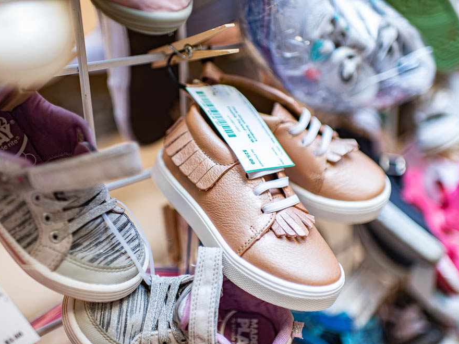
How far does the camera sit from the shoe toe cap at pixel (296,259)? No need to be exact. I'd say 26 centimeters.
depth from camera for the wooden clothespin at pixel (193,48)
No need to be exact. That's 30 centimeters.
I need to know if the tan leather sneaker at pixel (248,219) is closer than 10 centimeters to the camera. no
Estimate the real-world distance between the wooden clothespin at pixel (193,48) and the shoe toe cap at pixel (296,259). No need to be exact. Around 16 centimeters.
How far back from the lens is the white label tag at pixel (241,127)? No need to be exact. Looks like 29 centimeters.
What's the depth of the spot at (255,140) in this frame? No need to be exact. Somewhere near 29 centimeters.
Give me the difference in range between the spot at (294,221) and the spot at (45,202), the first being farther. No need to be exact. 6 centimeters farther.
